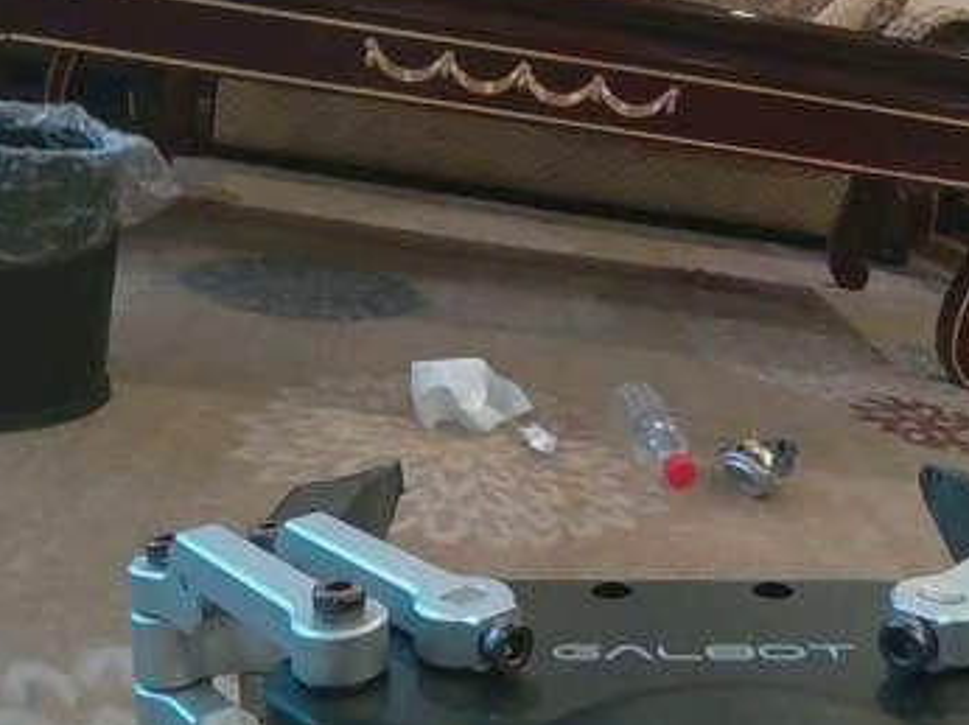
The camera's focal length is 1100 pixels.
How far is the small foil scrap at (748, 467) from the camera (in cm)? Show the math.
Actual size: about 7.6 cm
Opposite edges: (721, 467), (793, 467)
Apparent size = 793 - 721 = 72 px
Depth = focal length * actual size / apparent size = 1100 * 7.6 / 72 = 116.1 cm
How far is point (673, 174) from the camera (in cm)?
278.3
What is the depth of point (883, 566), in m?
1.02
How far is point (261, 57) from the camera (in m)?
1.56
